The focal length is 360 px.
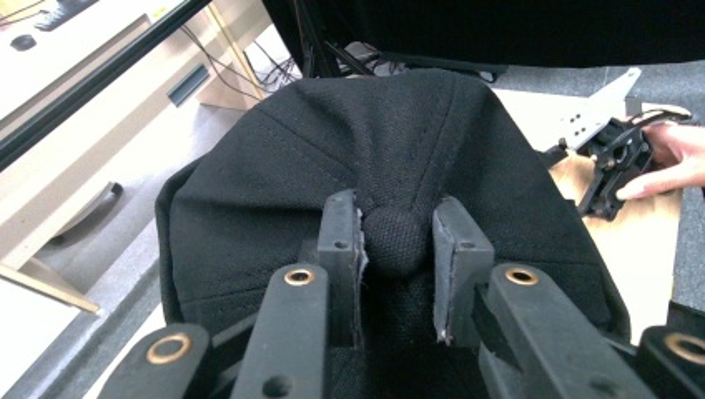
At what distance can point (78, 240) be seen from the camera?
1667 millimetres

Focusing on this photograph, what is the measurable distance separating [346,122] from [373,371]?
3.57 inches

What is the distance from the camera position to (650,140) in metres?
0.399

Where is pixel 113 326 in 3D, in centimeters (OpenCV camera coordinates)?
(-87.2, 46.3, 130.6)

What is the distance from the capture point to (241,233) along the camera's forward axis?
139 millimetres

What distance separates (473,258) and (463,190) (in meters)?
0.052

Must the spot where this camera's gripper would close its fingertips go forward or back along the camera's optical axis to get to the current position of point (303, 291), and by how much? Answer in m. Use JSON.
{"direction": "back", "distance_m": 0.044}

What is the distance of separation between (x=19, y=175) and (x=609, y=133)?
1471 millimetres

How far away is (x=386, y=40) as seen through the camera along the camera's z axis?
163.1 centimetres

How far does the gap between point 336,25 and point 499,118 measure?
1700 mm

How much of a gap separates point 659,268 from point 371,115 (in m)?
0.418

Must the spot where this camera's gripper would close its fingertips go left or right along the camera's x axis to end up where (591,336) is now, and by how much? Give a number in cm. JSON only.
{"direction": "right", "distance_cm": 2.8}

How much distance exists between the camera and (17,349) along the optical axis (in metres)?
1.249

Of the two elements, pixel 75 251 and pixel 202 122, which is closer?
pixel 75 251

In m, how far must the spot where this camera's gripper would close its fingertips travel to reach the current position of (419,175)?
0.020

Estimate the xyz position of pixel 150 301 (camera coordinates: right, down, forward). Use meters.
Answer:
(-0.748, 0.377, 1.326)

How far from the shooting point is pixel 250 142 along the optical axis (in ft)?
0.532

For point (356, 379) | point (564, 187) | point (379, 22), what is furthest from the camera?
point (379, 22)

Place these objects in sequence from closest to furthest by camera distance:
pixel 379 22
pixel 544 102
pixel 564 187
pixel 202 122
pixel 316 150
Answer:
1. pixel 316 150
2. pixel 564 187
3. pixel 544 102
4. pixel 379 22
5. pixel 202 122

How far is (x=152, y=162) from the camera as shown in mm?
1886

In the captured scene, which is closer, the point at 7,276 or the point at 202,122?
the point at 7,276

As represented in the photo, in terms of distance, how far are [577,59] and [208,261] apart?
1.502m

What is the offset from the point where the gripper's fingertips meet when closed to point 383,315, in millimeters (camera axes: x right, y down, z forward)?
(-1, 26, -10)

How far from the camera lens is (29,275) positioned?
4.225ft

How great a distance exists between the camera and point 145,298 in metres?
1.343

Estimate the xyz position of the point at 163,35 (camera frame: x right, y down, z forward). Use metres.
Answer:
(-0.551, -0.478, 1.044)

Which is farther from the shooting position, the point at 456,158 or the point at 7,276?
the point at 7,276
